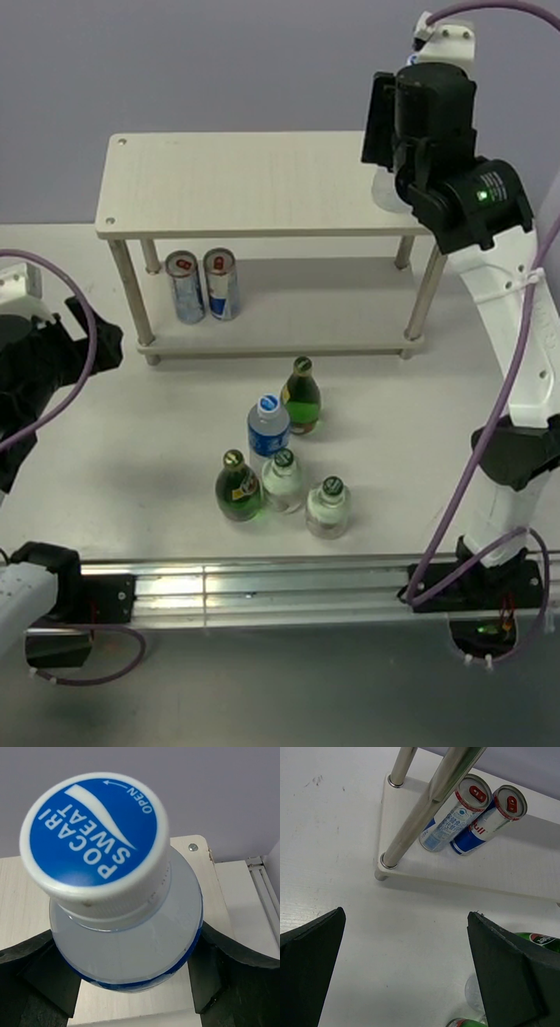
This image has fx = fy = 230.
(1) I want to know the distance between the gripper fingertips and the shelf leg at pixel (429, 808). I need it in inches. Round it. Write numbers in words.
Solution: five inches
